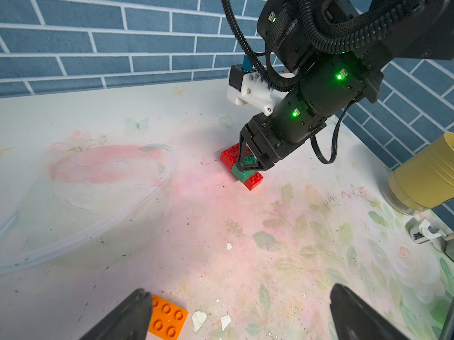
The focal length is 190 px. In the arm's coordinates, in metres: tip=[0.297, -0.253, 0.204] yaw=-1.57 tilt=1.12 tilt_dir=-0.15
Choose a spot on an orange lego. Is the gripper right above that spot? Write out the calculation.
Orange lego: pixel (170, 316)
Going straight down, the gripper lands at: (196, 314)
Offset right in the picture ≈ -0.032 m
Offset up in the picture ≈ -0.003 m
Picture right, in the arm's axes = (cos(yaw), sin(yaw)) = (cos(-1.57), sin(-1.57)) = (0.001, -1.000)
Picture up, in the arm's axes = (-sin(yaw), cos(yaw)) = (1.000, 0.001)
Move = offset right · picture right + offset up · picture up = -0.032 · (0.001, -1.000) + (-0.003) · (1.000, 0.001) = (-0.003, 0.032) m
New position = tip + move = (0.297, -0.253) + (-0.003, 0.032) = (0.294, -0.221) m
Distance to move = √((-0.003)² + 0.032²) = 0.032 m
Lined up (within 0.02 m)? 0.032 ≥ 0.02, so no
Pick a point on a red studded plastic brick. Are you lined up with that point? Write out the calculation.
Red studded plastic brick: pixel (255, 180)
Going straight down, the gripper lands at: (196, 314)
Offset right in the picture ≈ 0.078 m
Offset up in the picture ≈ 0.196 m
Picture right, in the arm's axes = (cos(yaw), sin(yaw)) = (cos(-1.57), sin(-1.57)) = (0.001, -1.000)
Picture up, in the arm's axes = (-sin(yaw), cos(yaw)) = (1.000, 0.001)
Move = offset right · picture right + offset up · picture up = 0.078 · (0.001, -1.000) + 0.196 · (1.000, 0.001) = (0.196, -0.078) m
New position = tip + move = (0.297, -0.253) + (0.196, -0.078) = (0.493, -0.331) m
Distance to move = √(0.196² + (-0.078)²) = 0.211 m
Lined up (within 0.02 m)? 0.211 ≥ 0.02, so no
